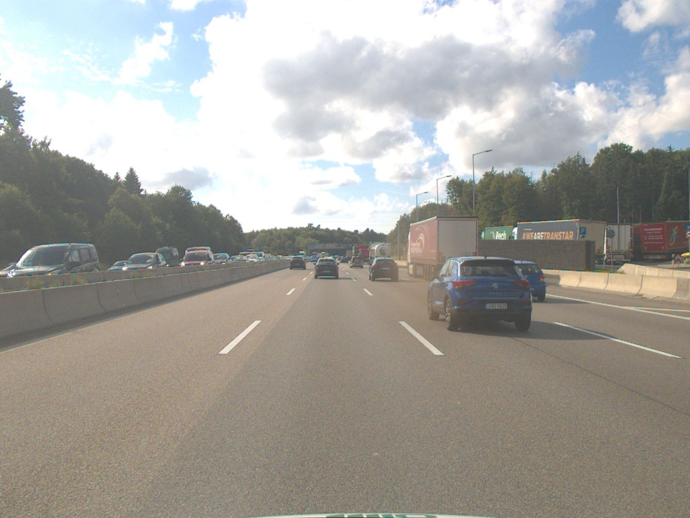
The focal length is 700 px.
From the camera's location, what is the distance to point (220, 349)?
11.7m

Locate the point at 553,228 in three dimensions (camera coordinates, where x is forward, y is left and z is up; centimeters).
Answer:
(6536, -1963, 277)

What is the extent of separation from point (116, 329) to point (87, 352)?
11.9 ft

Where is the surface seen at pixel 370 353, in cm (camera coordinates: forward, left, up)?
(1128, -42, -146)

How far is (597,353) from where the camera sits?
11395 mm

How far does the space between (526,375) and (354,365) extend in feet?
7.80

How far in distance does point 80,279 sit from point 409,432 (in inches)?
539

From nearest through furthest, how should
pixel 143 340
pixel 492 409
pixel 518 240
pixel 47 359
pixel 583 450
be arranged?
pixel 583 450 < pixel 492 409 < pixel 47 359 < pixel 143 340 < pixel 518 240

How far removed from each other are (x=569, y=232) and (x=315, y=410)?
2327 inches

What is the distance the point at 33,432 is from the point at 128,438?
2.99 feet

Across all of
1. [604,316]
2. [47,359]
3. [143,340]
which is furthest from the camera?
[604,316]

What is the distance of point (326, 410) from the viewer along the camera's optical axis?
7171 millimetres

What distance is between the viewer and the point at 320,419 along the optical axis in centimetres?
669

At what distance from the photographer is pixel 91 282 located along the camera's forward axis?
21535mm

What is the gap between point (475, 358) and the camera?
1068cm

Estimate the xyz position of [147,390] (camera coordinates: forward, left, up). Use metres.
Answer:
(8.10, 2.30, -1.45)

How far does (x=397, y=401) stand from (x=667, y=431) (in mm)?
2659

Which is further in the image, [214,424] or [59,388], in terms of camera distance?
[59,388]

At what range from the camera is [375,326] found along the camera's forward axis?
15.4m

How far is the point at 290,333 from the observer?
14093 millimetres

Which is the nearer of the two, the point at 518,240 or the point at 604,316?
the point at 604,316

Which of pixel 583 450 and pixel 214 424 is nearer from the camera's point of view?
pixel 583 450

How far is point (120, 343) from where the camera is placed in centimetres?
1242
